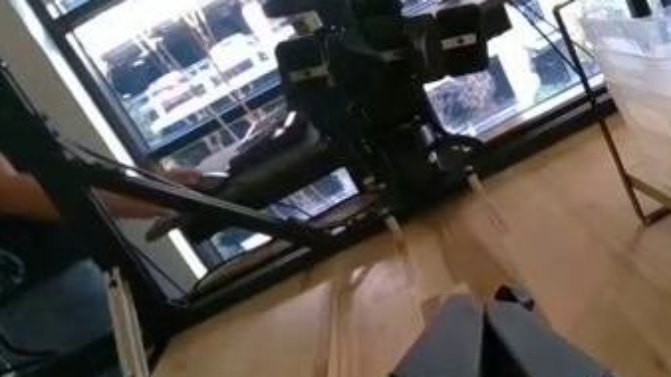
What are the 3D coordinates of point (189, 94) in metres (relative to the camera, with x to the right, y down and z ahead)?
(-0.792, -0.520, 3.725)

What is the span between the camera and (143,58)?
12.093ft

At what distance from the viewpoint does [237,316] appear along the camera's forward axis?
2.465ft

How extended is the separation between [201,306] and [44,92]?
311.7 cm

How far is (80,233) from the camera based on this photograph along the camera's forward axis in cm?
77.9

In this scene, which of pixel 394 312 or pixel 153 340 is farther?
pixel 153 340

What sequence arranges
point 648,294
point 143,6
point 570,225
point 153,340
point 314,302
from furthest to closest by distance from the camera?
point 143,6, point 153,340, point 314,302, point 570,225, point 648,294

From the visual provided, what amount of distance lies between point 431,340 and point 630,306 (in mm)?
355

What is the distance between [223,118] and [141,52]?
1.788 feet

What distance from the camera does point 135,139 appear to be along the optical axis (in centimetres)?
380.3

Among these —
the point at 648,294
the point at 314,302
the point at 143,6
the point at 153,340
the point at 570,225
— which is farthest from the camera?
the point at 143,6

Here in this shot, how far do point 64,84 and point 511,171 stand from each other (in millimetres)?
3347

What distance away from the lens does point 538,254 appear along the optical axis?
50.8cm

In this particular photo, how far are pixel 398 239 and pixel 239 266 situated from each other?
0.252 meters

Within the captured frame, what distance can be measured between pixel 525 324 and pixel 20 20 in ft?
12.863

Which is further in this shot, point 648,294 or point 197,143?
point 197,143

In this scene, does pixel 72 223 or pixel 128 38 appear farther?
pixel 128 38

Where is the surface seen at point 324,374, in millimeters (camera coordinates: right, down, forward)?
(-7, 150, 518)

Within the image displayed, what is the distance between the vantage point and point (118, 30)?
3656mm

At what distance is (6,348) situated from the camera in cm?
86.2

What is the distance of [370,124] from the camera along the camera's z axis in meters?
0.737

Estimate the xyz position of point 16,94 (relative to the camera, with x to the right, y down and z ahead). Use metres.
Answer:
(-0.336, -0.100, 0.737)

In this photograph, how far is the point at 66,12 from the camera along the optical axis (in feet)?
11.950
